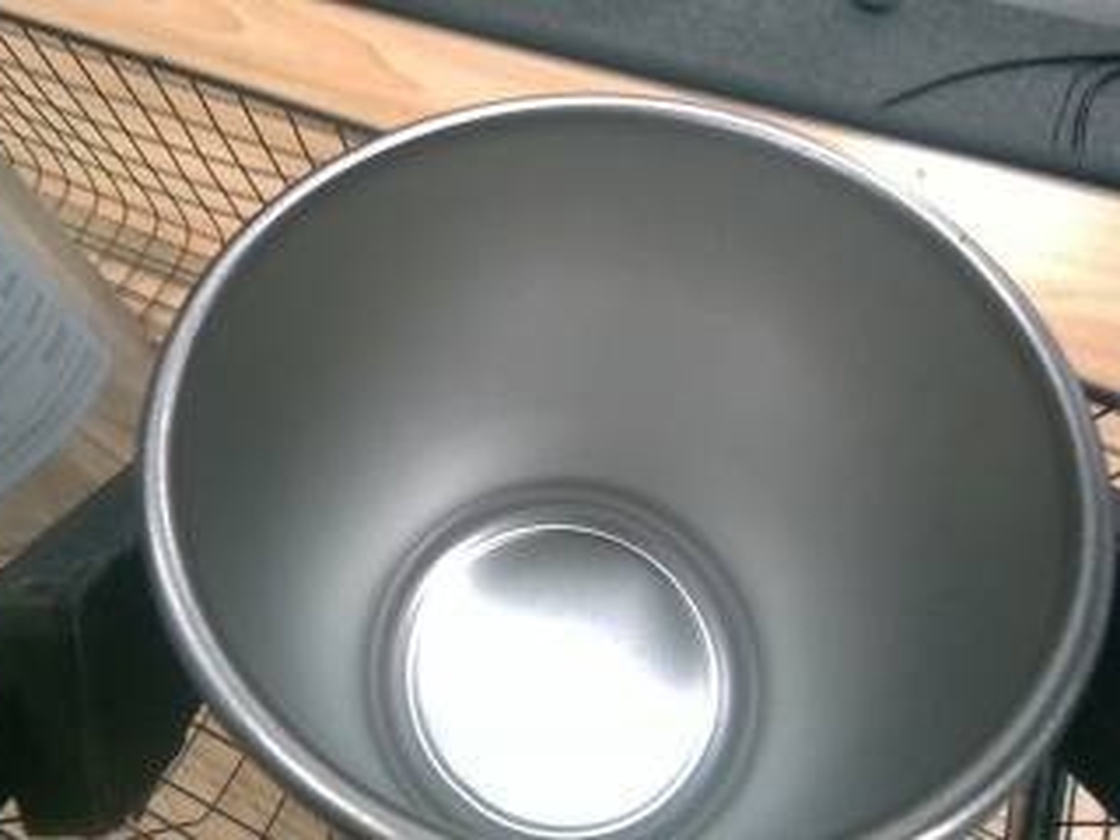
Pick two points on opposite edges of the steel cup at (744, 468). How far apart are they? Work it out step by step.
Actual span ≈ 8.2 cm
Edges: (145, 468), (1100, 468)
Span in pixels = 1100 − 145 = 955 px
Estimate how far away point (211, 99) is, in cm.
28.3
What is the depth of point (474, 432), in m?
0.108
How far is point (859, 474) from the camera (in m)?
0.090
